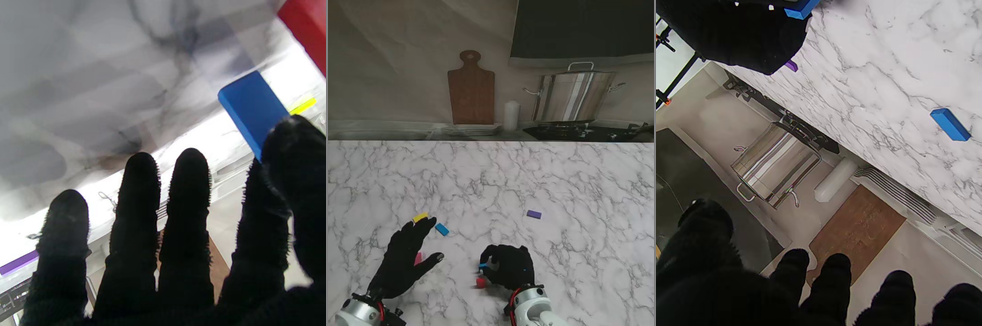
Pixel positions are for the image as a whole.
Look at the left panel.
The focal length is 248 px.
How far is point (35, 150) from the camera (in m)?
0.069
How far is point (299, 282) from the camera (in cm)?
65.9
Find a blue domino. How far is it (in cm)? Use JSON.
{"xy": [252, 108], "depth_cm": 10.1}
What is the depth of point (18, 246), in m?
0.176
